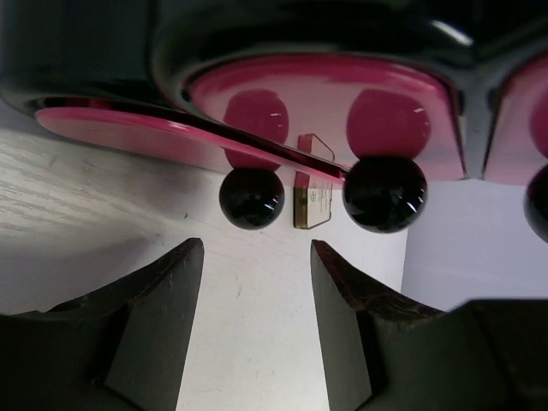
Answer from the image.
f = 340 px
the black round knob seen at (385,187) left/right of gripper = right
